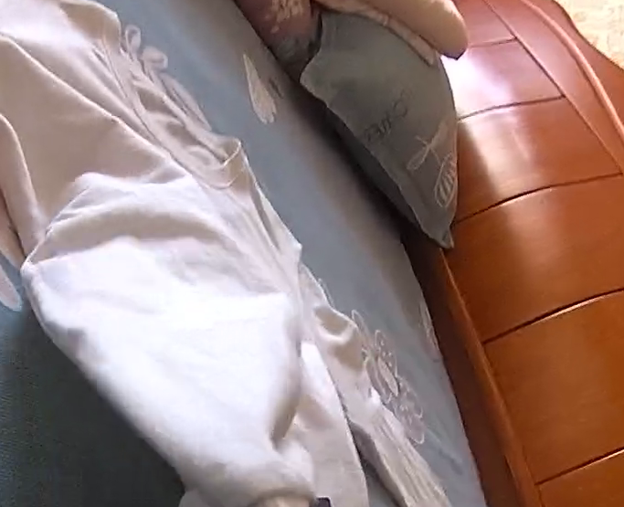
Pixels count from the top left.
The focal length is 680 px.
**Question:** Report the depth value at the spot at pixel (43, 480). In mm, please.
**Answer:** 219 millimetres

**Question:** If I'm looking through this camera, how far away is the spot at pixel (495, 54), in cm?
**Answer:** 155.2 centimetres

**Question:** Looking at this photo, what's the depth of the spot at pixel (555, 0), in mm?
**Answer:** 1681 millimetres

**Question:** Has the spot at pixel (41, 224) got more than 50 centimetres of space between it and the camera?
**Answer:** No

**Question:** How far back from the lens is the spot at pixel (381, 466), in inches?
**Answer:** 21.2 inches

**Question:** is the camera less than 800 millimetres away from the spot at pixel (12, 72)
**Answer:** Yes

